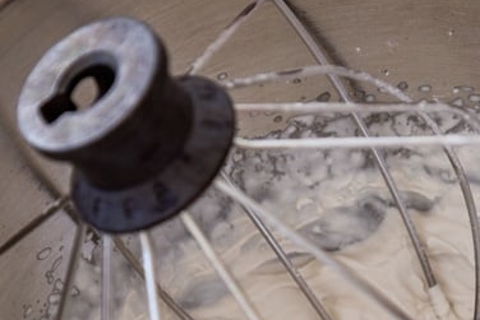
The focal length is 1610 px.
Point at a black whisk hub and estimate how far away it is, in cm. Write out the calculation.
Position in the image: (124, 124)
Edge pixels: (52, 47), (195, 198)
Apparent size = √((195 - 52)² + (198 - 47)²) = 208 px
Physical size ≈ 4.6 cm
Distance = focal length × physical size / apparent size = 1610 × 4.6 / 208 = 35.6 cm
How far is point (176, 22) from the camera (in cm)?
50.8
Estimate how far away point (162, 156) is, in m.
0.360
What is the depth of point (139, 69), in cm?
34.4
